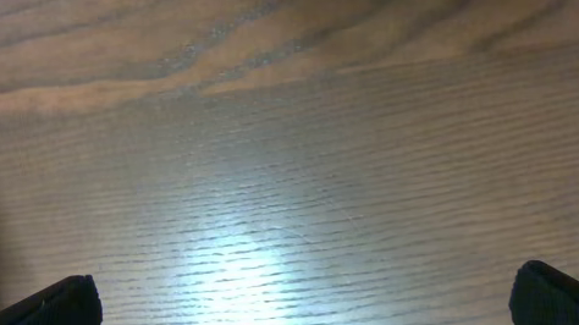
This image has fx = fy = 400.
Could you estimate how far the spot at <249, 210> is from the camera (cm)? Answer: 22.6 centimeters.
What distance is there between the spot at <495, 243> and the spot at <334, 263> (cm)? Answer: 8.7 centimeters.
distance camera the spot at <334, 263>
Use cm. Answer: 22.4 centimeters.
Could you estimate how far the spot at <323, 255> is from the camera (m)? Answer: 0.224 meters.
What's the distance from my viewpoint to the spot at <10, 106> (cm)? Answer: 23.5 centimeters.
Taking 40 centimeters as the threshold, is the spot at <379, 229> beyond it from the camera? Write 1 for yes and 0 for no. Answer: 0
